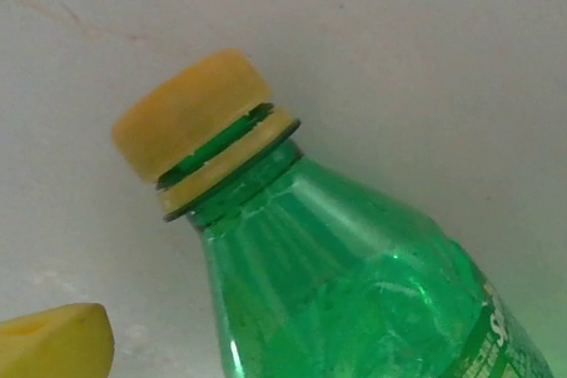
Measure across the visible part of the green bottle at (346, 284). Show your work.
True span ≈ 5.0 cm
Edge pixels: (221, 354), (442, 232)
Span in pixels = sqrt((442 - 221)^2 + (354 - 232)^2) = 252 px
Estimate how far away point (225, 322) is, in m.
0.097
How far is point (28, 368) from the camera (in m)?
0.071
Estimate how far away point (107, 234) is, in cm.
12.5
